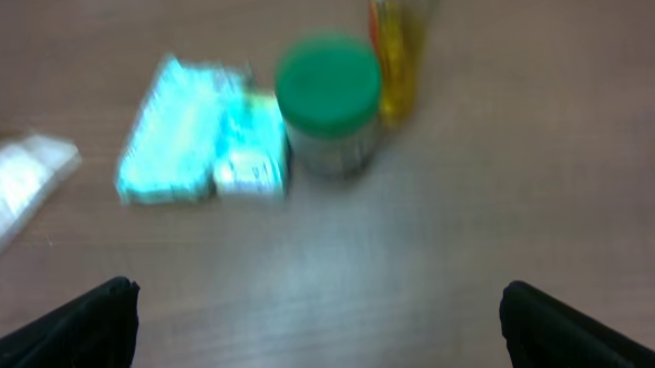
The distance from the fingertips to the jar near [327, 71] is 0.150 m.
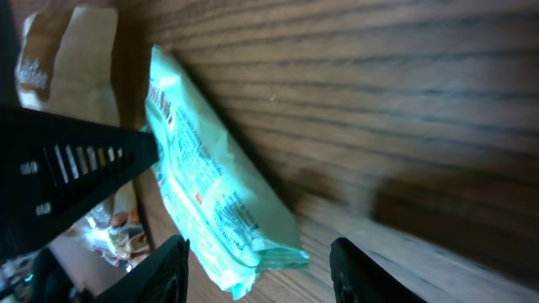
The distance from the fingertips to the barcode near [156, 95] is 0.100 m.
